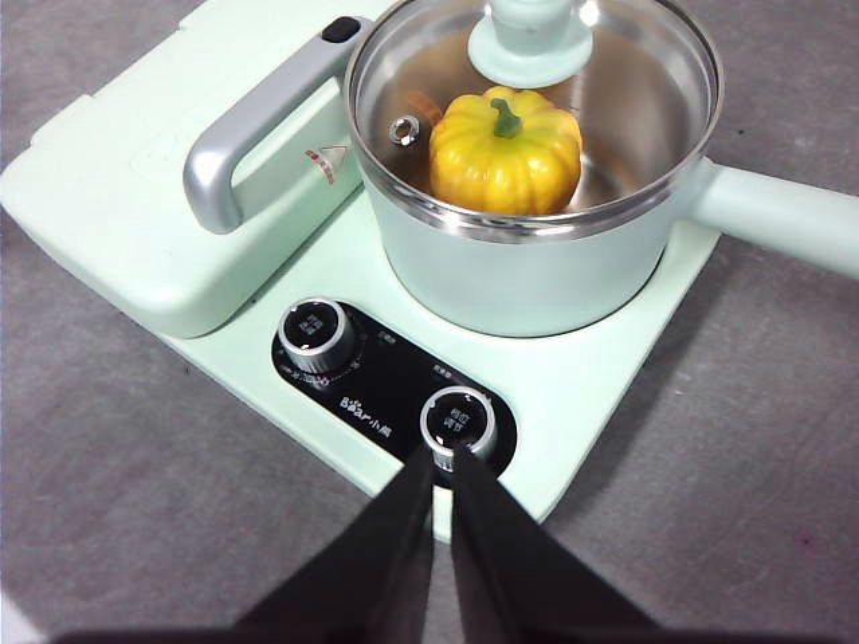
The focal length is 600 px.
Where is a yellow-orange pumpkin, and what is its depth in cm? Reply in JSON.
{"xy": [506, 152], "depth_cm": 29.1}
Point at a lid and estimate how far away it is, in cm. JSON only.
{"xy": [530, 40], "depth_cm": 23.4}
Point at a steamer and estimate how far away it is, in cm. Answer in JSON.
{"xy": [537, 274], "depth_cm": 25.0}
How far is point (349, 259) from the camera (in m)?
0.330
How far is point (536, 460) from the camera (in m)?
0.268
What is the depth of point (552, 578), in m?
0.074
